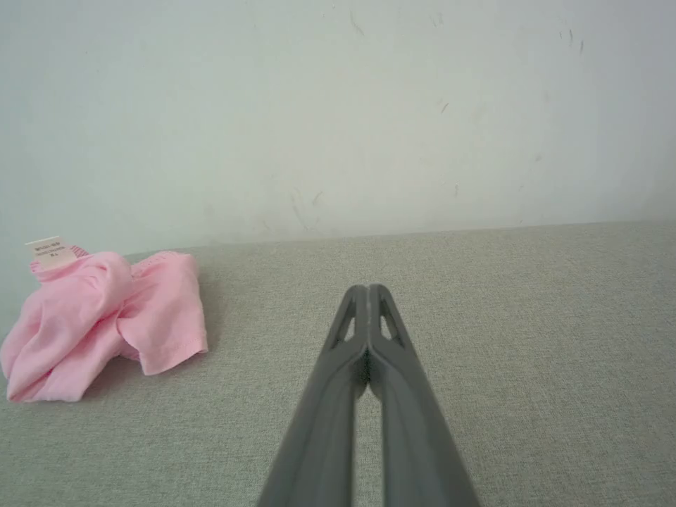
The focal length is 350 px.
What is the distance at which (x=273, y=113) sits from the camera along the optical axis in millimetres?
508

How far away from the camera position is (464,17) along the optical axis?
0.419 metres

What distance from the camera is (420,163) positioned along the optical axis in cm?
52.8

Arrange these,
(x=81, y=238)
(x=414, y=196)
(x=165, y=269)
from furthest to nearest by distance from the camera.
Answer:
1. (x=81, y=238)
2. (x=414, y=196)
3. (x=165, y=269)

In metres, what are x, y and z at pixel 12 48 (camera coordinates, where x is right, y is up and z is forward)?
(-0.430, 0.271, 0.485)

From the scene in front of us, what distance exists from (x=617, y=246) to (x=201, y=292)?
0.461m

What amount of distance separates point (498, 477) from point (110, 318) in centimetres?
29.3

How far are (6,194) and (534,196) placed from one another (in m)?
0.876

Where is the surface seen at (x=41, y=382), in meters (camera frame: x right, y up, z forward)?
(-0.221, -0.096, 0.268)

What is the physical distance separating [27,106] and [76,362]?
46.4 cm

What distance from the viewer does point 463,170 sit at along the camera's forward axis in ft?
1.728

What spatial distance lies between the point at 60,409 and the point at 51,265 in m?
0.118

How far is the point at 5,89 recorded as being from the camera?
0.516 meters

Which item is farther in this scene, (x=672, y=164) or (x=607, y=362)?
(x=672, y=164)

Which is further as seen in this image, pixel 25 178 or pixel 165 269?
pixel 25 178

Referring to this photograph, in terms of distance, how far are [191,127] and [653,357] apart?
60.1cm

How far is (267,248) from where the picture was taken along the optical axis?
0.445 metres

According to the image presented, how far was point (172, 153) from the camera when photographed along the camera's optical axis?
553 millimetres

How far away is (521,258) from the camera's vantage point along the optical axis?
0.350 metres

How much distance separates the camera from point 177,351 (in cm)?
28.0

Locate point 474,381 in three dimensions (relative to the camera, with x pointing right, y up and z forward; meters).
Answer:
(0.097, -0.091, 0.231)

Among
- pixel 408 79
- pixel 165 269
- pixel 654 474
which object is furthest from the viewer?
pixel 408 79

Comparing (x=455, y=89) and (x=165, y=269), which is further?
(x=455, y=89)
